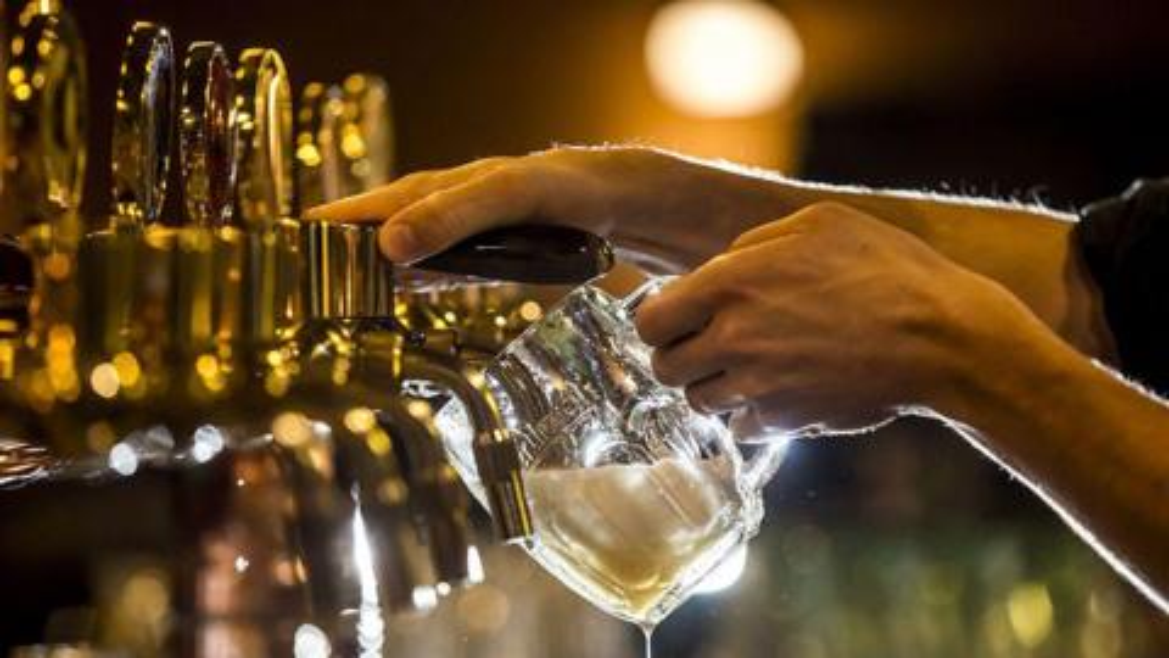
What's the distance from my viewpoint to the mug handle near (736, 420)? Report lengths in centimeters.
141.0 cm
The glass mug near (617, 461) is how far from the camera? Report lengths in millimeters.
1296 mm
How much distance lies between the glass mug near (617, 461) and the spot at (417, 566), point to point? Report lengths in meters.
0.208 m
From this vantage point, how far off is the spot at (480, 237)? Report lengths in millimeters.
1267 mm
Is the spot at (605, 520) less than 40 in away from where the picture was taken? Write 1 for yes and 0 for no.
0
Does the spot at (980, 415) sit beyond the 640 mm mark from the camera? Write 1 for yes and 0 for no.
1
